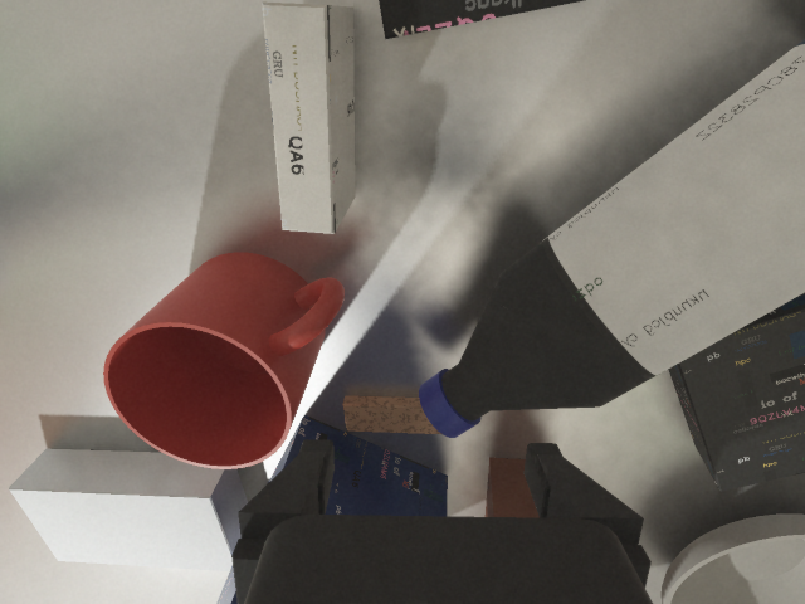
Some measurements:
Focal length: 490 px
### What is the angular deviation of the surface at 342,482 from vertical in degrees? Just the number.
0

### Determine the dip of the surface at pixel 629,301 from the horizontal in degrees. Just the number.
24

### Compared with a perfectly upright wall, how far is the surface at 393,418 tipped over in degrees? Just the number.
90

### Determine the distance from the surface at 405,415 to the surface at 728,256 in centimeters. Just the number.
17.8

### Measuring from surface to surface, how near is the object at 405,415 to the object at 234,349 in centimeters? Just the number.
2.9

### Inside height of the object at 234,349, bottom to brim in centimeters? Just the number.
6.5

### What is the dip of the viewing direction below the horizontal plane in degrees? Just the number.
59

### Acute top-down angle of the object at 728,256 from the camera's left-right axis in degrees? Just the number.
45

